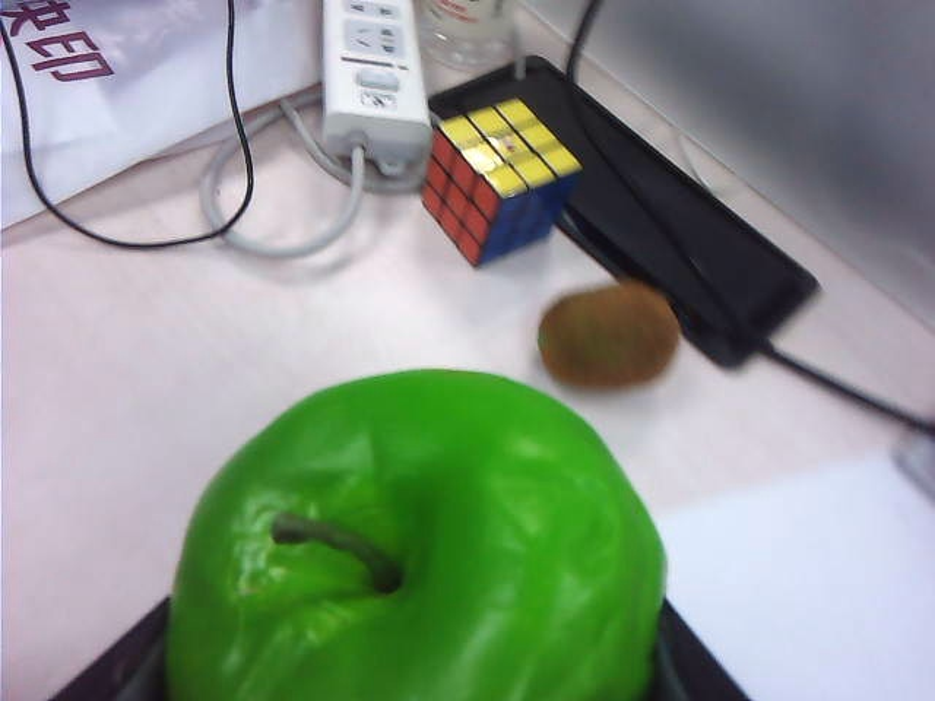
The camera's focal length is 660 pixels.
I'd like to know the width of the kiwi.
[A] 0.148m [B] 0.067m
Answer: B
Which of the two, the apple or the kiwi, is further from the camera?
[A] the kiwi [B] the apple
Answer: A
